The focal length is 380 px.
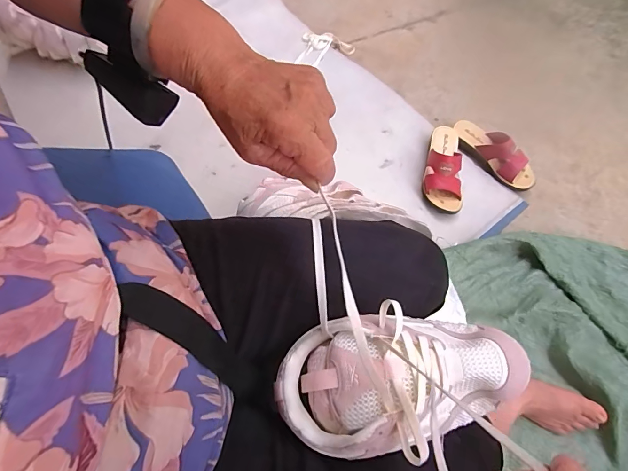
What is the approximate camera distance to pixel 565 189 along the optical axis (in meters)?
0.869

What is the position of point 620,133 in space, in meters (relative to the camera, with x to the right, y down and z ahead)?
(0.817, -0.271, 0.954)

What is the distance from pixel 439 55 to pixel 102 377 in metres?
1.126

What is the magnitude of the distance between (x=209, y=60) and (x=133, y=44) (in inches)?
2.06

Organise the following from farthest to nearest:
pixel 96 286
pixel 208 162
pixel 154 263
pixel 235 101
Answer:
pixel 208 162 > pixel 154 263 > pixel 235 101 > pixel 96 286

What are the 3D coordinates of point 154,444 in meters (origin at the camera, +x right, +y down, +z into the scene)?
(-0.101, 0.134, 0.250)

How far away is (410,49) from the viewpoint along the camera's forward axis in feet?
3.482

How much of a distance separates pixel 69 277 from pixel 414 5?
1.294 metres

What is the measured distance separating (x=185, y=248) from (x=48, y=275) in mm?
174

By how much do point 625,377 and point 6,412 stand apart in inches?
35.06

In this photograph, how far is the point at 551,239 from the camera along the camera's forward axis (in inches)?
30.84

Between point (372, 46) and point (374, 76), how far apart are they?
0.385 feet

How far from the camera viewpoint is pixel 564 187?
870mm

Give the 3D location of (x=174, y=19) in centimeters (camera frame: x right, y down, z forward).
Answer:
(-9.0, -14.0, 24.5)

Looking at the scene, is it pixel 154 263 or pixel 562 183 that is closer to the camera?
pixel 154 263

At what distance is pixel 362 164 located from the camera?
91.3cm

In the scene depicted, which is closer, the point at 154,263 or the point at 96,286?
the point at 96,286

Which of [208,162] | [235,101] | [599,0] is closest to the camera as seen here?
[235,101]

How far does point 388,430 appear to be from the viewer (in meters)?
0.303

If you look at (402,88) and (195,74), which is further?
(402,88)

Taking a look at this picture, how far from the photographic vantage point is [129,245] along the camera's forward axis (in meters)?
0.312

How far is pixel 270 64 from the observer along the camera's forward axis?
0.852 ft

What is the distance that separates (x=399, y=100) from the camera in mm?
979
